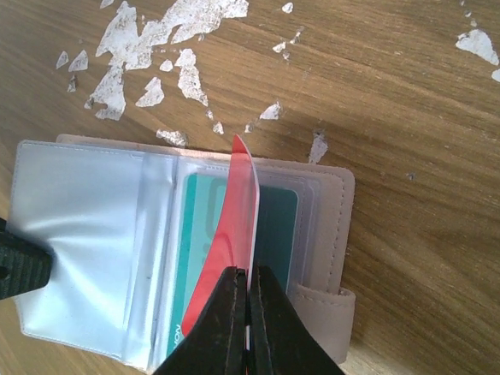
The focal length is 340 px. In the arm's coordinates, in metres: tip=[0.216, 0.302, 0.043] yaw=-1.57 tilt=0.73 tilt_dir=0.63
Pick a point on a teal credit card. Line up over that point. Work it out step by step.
Teal credit card: pixel (204, 190)
Spot straight below the gripper: (284, 269)
Gap right in the picture: about -0.032 m
Gap up in the picture: about 0.030 m
Picture right, in the arm's axes = (cos(yaw), sin(yaw)) = (cos(-1.57), sin(-1.57)) = (0.001, -1.000)
Picture up, in the arm's axes = (-sin(yaw), cos(yaw)) = (1.000, 0.001)
Move = gap right * picture right + gap up * picture up = -0.032 * (0.001, -1.000) + 0.030 * (1.000, 0.001) = (0.030, 0.032) m
Goal = tip + move = (0.216, 0.302) + (0.030, 0.032) = (0.246, 0.334) m
Distance to move = sqrt(0.030^2 + 0.032^2) = 0.044 m
Lined up already (within 0.02 m)? 0.044 >= 0.02, so no
